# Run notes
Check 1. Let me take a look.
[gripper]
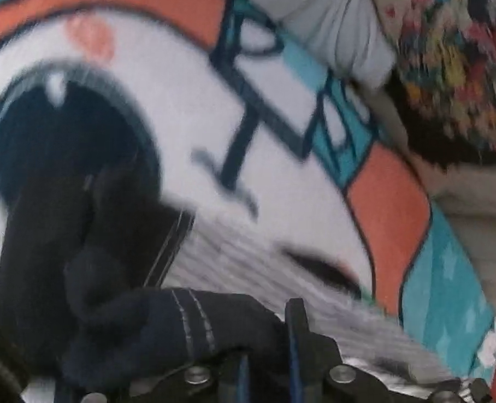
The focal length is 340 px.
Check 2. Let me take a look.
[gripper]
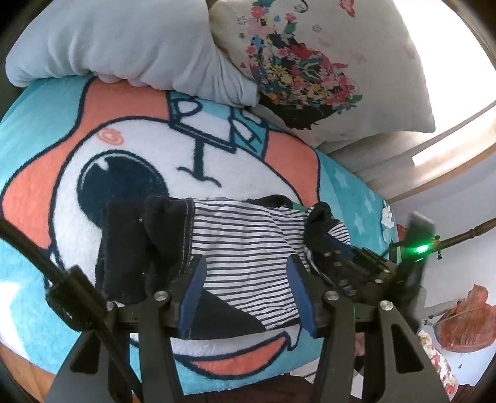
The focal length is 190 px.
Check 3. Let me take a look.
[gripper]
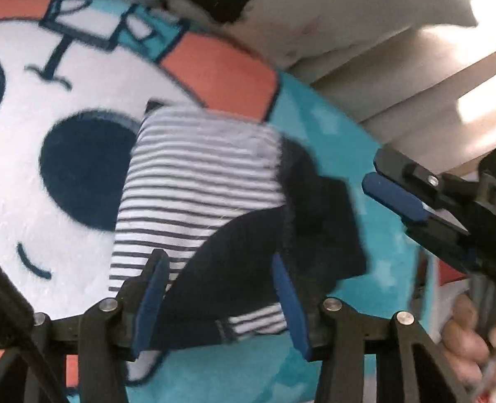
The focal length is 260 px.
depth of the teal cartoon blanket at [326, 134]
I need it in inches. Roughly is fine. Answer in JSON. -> {"answer_in": 12}
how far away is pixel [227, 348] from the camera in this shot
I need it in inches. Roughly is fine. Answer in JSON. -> {"answer_in": 7}
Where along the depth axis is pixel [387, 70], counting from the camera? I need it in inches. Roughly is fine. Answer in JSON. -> {"answer_in": 11}
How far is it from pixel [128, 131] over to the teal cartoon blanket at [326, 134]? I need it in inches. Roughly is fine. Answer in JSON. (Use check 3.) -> {"answer_in": 10}
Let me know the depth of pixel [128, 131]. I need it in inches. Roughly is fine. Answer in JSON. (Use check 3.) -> {"answer_in": 7}
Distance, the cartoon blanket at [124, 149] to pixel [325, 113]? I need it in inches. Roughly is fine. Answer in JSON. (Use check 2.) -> {"answer_in": 11}
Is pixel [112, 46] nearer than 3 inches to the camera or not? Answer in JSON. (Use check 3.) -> {"answer": false}
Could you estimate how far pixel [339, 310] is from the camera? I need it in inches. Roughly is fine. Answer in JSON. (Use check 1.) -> {"answer_in": 8}
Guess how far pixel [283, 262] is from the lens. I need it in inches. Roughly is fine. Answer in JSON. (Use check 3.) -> {"answer_in": 4}
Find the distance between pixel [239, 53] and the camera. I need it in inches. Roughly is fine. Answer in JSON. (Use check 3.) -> {"answer_in": 10}
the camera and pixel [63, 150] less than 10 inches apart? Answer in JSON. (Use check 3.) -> {"answer": true}
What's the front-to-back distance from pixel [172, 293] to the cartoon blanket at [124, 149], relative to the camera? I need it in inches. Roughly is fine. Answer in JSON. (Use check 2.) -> {"answer_in": 4}
